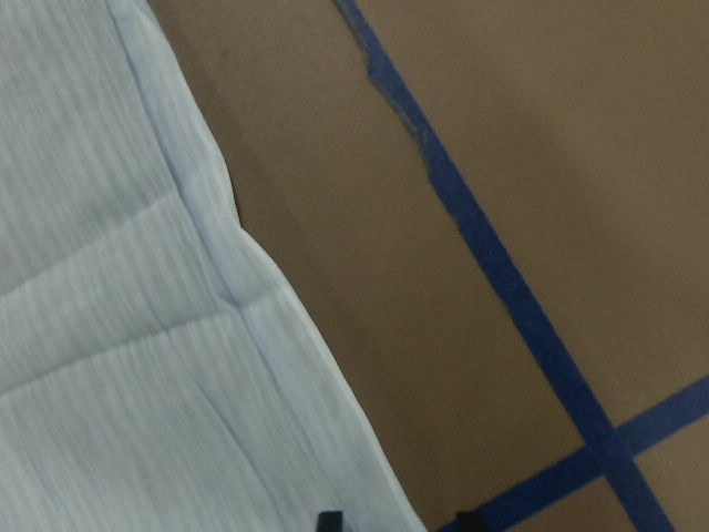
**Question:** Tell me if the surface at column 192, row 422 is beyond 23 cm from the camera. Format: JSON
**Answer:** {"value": false}

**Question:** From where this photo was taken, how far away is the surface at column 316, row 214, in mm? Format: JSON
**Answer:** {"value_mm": 171}

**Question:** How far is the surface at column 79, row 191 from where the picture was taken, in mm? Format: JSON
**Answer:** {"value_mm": 176}

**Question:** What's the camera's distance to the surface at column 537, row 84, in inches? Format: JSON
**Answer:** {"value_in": 6.7}

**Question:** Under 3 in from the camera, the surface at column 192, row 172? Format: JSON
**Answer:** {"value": false}

